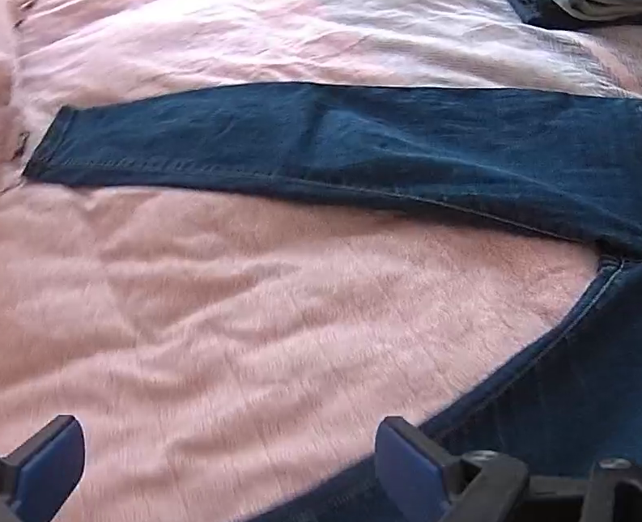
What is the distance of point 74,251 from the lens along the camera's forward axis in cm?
56.2

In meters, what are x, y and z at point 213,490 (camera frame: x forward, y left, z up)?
(0.409, 0.074, -0.162)

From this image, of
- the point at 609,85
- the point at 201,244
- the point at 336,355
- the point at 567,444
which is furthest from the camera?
the point at 609,85

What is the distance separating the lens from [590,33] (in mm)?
735

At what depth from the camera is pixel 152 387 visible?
0.471 m

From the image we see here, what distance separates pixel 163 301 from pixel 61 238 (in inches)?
5.61

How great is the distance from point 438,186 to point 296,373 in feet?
0.717

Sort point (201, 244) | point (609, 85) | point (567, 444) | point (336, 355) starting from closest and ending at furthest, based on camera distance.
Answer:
point (567, 444) < point (336, 355) < point (201, 244) < point (609, 85)

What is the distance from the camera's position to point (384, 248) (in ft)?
1.770

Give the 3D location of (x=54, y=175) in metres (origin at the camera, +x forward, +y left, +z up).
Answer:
(0.626, 0.290, 0.098)

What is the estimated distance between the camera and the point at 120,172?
2.016 ft

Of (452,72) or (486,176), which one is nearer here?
(486,176)

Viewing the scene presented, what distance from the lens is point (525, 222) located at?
54.3 centimetres

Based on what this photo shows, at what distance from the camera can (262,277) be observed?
1.743 feet

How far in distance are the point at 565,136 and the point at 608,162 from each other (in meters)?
0.055

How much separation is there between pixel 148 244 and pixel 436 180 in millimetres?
278

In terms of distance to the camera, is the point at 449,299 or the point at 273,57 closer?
the point at 449,299

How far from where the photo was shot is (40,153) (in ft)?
2.129

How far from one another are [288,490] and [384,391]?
10.1 centimetres

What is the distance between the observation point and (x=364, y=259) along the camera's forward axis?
1.743 feet

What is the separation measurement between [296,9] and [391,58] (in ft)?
0.567

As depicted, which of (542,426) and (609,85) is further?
(609,85)

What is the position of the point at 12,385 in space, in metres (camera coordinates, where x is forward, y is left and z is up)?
(0.476, 0.265, -0.107)
